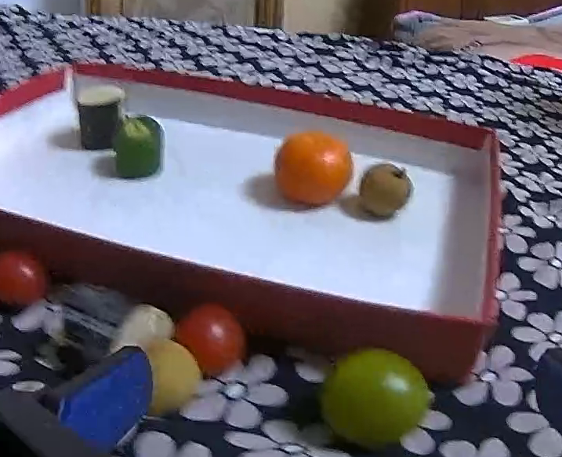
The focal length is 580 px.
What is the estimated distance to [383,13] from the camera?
48.69 inches

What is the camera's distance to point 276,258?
0.912ft

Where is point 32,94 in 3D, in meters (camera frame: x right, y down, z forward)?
(-0.181, -0.094, 0.388)

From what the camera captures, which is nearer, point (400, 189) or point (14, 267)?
point (14, 267)

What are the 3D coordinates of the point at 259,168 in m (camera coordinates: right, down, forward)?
(-0.013, -0.036, 0.353)

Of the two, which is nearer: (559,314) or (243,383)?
(243,383)

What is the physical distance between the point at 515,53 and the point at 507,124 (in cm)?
68.1

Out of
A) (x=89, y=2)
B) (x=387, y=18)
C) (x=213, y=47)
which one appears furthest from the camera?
(x=387, y=18)

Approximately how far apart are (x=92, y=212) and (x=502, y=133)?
12.52 inches

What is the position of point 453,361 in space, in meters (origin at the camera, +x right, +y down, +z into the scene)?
(0.062, 0.049, 0.204)

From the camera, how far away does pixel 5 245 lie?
0.832 feet

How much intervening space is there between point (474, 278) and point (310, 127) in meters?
0.170

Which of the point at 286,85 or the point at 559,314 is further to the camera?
the point at 286,85

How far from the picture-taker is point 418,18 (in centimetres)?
118.5

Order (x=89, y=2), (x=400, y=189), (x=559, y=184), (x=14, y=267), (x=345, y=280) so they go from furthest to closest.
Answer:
(x=89, y=2), (x=559, y=184), (x=400, y=189), (x=345, y=280), (x=14, y=267)

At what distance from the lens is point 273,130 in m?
0.388

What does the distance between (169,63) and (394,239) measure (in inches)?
14.39

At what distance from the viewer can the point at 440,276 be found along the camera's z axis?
26.9cm

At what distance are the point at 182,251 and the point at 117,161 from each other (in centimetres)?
9.2

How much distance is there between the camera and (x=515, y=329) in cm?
23.8

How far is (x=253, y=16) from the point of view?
3.854 ft

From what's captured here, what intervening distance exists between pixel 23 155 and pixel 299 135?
188 mm

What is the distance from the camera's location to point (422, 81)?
0.543 metres
